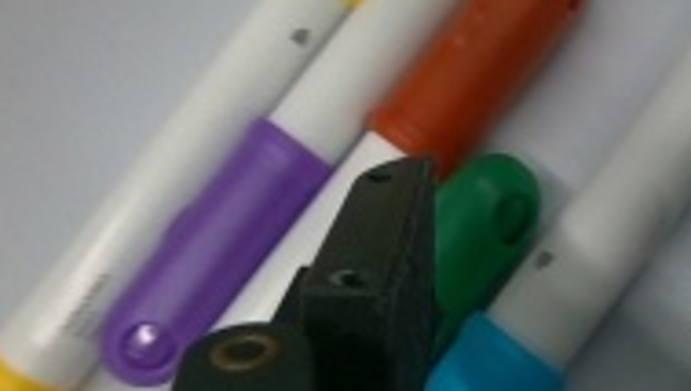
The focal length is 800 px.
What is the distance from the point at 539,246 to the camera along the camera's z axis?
117 mm

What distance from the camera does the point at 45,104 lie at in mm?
170

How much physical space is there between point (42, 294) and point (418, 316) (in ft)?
0.267

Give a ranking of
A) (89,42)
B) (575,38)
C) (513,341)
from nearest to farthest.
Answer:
(513,341)
(575,38)
(89,42)

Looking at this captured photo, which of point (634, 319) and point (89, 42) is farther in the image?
point (89, 42)

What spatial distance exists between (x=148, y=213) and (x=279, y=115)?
0.090 ft

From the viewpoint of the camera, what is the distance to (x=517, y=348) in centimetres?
11.2

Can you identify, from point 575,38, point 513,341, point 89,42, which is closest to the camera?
point 513,341

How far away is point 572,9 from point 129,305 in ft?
0.285

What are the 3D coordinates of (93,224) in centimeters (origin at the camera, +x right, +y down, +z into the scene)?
(-4.1, 0.5, 14.3)

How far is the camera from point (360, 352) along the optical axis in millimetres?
71

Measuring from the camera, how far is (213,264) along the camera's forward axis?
0.438 feet

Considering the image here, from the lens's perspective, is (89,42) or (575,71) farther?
(89,42)

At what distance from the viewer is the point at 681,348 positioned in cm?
11.7

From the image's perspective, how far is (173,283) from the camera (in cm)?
13.4

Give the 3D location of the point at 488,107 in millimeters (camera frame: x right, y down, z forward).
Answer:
(23, -14, 128)

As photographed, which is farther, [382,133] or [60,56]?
[60,56]

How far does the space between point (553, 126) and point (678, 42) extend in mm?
26

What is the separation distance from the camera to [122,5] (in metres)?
0.170

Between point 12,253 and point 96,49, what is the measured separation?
43 mm

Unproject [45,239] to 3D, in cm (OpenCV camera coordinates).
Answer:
(-5.5, 0.8, 16.2)

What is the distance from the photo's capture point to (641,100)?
0.128 meters

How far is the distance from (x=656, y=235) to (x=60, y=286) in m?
0.097
